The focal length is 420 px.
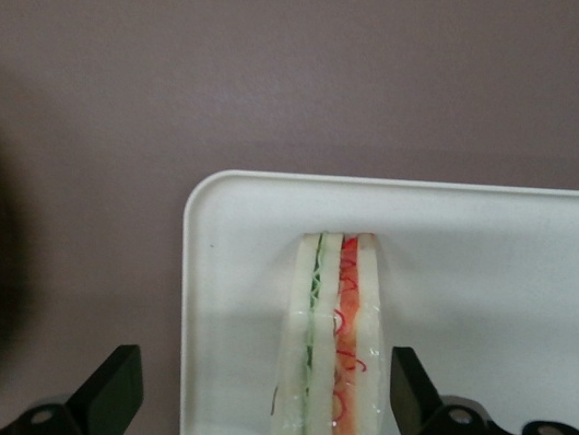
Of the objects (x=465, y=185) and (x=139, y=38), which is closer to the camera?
(x=465, y=185)

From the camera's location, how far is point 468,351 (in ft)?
0.913

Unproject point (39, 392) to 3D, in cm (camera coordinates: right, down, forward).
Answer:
(-18.3, 12.9, 31.4)

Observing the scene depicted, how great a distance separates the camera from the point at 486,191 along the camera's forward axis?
0.264 meters

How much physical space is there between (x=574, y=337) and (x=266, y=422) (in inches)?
8.46

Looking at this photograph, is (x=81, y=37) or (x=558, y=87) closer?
(x=558, y=87)

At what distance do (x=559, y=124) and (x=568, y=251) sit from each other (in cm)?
8.1

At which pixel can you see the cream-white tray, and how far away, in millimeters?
[494, 265], 270 millimeters

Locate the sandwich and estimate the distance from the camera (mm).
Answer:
[333,353], 225 mm

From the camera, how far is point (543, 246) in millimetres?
265

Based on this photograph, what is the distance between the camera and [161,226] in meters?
0.292

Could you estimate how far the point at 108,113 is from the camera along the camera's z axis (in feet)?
0.937

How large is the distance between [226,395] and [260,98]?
20.5cm

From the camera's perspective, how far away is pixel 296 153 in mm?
276

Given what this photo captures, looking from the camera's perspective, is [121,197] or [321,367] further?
[121,197]

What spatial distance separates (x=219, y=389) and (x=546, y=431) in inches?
9.57

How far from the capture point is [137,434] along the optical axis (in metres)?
0.313

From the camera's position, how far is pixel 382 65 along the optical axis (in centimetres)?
26.3

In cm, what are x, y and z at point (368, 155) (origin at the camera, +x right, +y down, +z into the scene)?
(5.1, -4.0, 27.1)
